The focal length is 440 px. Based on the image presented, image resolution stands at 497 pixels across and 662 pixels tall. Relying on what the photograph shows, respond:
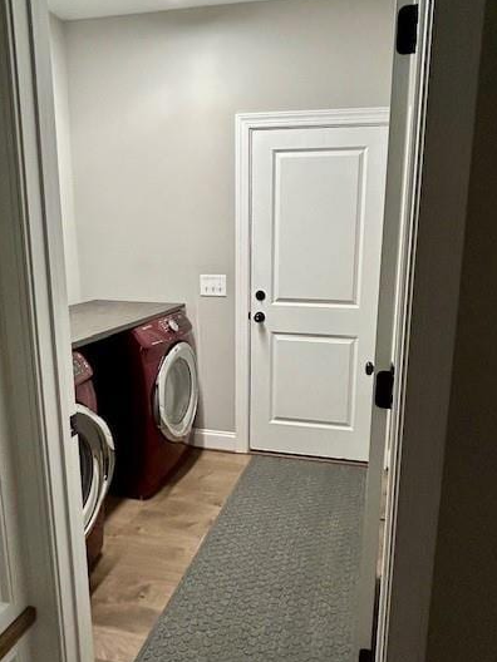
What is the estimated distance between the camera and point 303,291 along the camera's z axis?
2739mm

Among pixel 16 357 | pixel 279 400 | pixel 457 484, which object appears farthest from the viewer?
pixel 279 400

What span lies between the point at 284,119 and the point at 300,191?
41 centimetres

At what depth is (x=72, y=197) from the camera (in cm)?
298

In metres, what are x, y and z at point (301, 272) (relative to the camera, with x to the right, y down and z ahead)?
(0.33, -0.36, 2.72)

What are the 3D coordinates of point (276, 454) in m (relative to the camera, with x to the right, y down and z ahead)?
(0.19, 0.83, 2.97)

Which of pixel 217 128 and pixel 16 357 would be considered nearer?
pixel 16 357

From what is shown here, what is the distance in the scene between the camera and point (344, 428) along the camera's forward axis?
2829mm

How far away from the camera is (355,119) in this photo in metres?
2.47

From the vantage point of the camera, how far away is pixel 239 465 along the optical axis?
2852 mm

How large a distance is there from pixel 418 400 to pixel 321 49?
2500mm

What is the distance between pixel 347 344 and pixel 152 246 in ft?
4.61

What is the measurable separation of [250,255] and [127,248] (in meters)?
0.84

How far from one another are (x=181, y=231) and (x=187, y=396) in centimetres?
107

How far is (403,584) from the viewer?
0.66 m

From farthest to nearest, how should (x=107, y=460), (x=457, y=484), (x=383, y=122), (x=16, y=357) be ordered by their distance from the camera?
(x=383, y=122) → (x=107, y=460) → (x=16, y=357) → (x=457, y=484)

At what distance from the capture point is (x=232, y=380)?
2.96 metres

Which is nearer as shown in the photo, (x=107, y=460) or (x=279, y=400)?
(x=107, y=460)

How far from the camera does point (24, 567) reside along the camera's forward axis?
114 cm

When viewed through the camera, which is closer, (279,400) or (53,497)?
(53,497)

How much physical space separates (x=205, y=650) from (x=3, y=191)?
61.1 inches

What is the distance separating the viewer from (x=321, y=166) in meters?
2.57

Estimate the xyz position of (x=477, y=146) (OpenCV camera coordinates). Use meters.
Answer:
(0.27, -0.22, 0.52)
